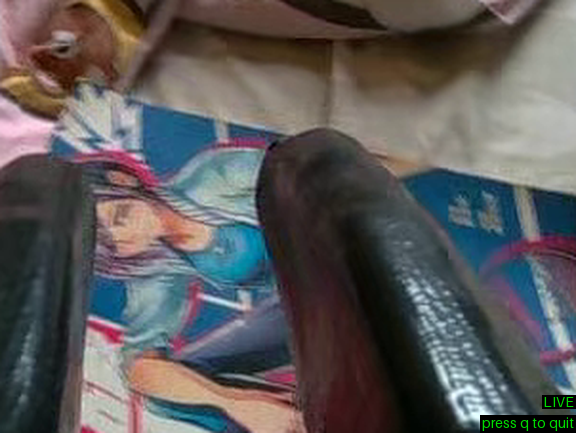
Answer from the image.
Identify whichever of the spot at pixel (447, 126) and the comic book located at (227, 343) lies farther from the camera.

the spot at pixel (447, 126)

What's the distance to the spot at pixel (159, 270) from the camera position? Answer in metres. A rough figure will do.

0.29 m

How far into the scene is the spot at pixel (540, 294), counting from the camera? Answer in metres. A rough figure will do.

0.29 m

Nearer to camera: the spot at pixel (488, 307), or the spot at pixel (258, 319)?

the spot at pixel (488, 307)

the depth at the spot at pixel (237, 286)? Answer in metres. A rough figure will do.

0.28 m

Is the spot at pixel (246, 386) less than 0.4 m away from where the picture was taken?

yes

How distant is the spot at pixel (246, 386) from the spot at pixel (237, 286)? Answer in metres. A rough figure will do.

0.04 m

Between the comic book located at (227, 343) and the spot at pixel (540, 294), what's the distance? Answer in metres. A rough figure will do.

0.11 m

